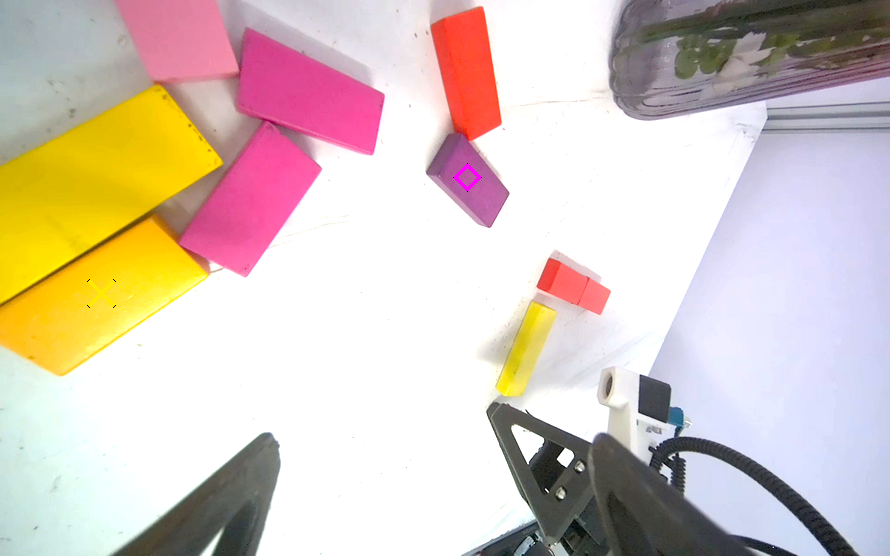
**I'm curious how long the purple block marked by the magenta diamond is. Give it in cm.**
5.9 centimetres

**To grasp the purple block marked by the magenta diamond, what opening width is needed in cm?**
3.3 centimetres

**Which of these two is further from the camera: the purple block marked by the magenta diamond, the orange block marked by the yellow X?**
The purple block

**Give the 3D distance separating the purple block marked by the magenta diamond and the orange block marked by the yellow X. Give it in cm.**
17.8 centimetres

